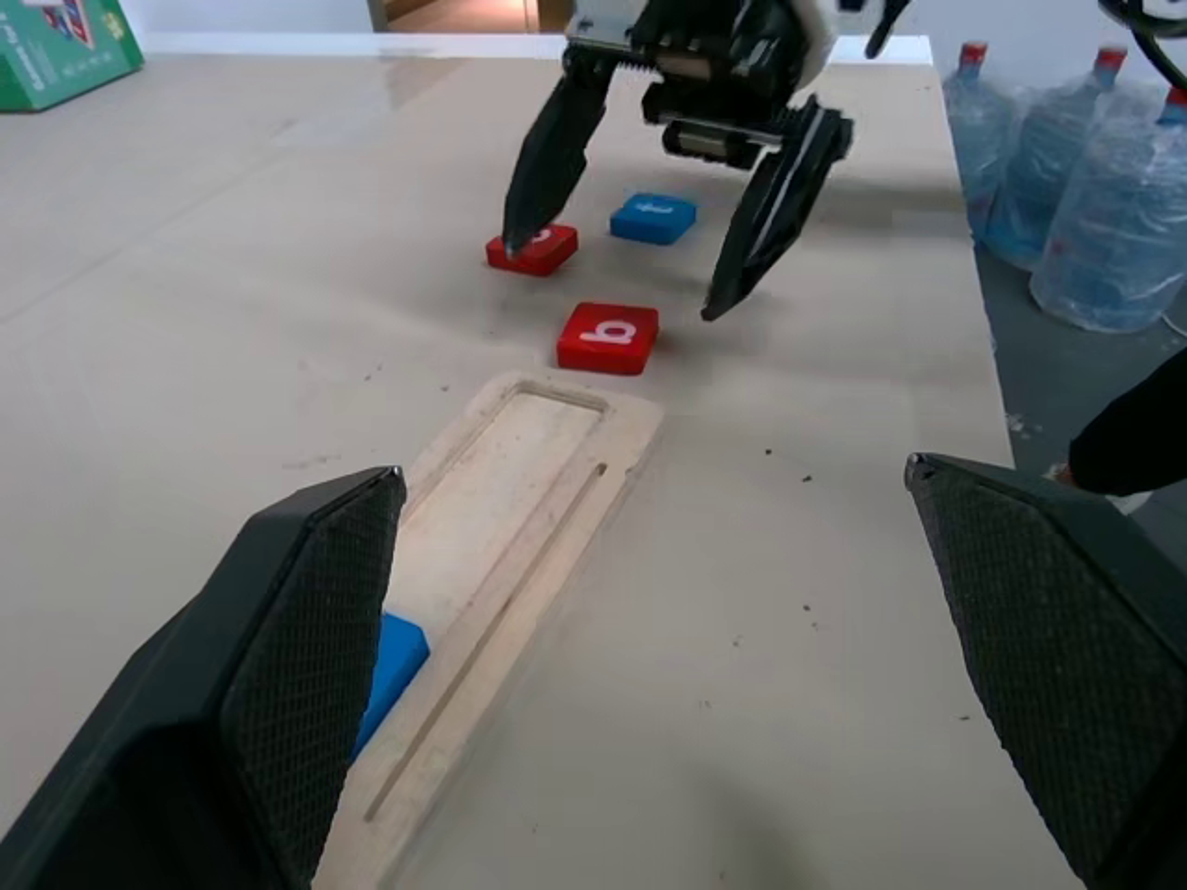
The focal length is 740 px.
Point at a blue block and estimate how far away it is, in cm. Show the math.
Location: (653, 217)
Edge pixels: (614, 213), (693, 224)
Size in the image = √((693 - 614)² + (224 - 213)²) = 80 px
Physical size ≈ 3.5 cm
Distance = focal length · physical size / size in the image = 740 · 3.5 / 80 = 32.4 cm
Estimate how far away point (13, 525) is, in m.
0.203
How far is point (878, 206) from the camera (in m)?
0.340
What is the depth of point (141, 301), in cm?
30.2
